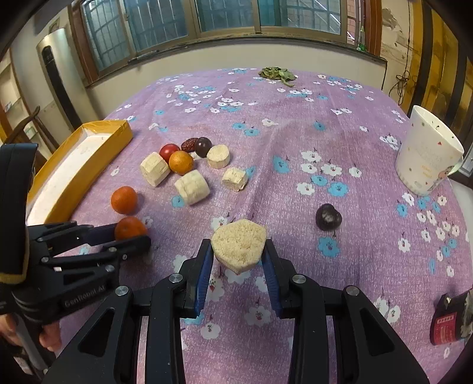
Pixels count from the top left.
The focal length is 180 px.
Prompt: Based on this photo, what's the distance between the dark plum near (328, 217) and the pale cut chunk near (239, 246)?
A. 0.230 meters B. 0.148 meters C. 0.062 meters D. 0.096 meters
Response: D

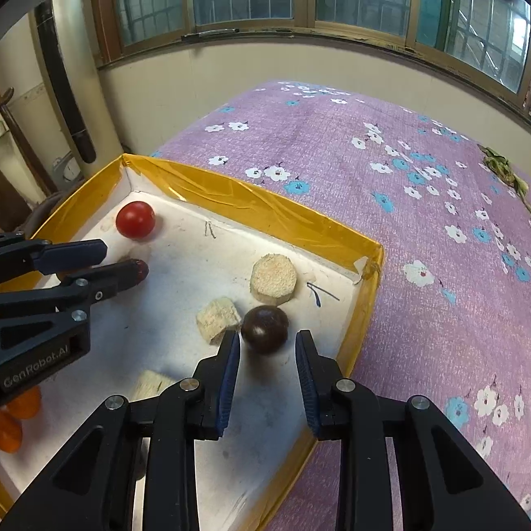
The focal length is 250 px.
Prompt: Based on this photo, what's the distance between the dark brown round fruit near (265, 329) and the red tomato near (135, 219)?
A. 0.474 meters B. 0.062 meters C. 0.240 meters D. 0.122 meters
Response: D

